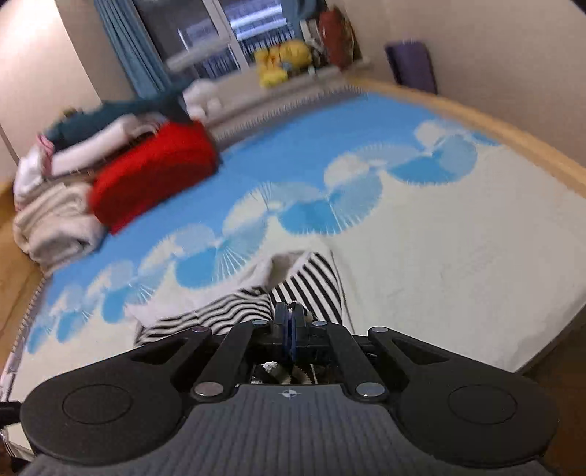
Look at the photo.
How far does point (430, 278) lie from the point of view of this shot? Use inches.
From the lens, point (430, 278) is about 15.3 inches away.

Can you tell if point (389, 179) is more than 14 inches away from the camera?
Yes

Looking at this photo, would you say point (232, 43) is nearer to the camera than point (516, 186)?
No

In this image, which is closer: point (374, 150) or point (512, 275)?
Of point (374, 150) and point (512, 275), the one in front from the camera's view is point (512, 275).

